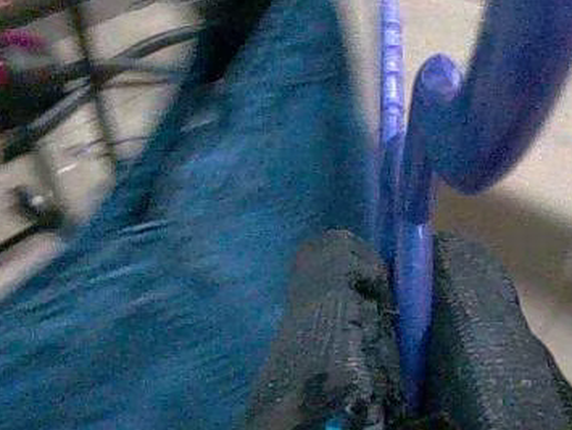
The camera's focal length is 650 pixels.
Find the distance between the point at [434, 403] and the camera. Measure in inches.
2.6
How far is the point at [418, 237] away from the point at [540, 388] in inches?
0.9
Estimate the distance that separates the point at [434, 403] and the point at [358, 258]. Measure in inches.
0.8
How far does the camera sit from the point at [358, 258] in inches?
3.0
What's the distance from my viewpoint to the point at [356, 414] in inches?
2.3
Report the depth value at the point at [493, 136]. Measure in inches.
2.1
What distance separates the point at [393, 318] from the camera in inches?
2.8
